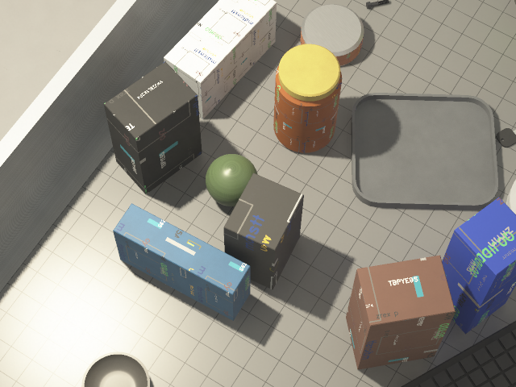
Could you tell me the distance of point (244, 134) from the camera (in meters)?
1.518

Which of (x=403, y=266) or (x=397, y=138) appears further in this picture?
(x=397, y=138)

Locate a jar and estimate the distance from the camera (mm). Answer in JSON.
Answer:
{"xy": [306, 97], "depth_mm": 1381}

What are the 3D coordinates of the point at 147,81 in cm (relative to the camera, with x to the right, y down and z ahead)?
(-13.3, -13.4, 137.7)

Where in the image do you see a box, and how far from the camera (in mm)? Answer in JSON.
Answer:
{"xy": [183, 261], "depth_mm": 1340}

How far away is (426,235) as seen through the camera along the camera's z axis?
57.35 inches

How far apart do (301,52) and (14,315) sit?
1.562 feet

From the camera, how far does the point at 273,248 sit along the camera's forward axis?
1310 mm

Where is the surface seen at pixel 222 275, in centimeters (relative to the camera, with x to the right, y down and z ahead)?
(-4.1, 9.5, 133.3)

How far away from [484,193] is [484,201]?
2.0 cm

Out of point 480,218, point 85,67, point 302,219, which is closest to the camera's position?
point 480,218

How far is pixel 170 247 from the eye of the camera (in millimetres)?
1348

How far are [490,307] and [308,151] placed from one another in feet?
1.027

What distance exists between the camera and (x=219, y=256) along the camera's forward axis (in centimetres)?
134.3

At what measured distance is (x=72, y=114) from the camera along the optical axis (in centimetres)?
140.1

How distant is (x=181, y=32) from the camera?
1.590 meters

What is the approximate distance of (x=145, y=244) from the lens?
134.9 centimetres

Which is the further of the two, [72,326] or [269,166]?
[269,166]

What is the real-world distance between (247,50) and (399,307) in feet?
1.457
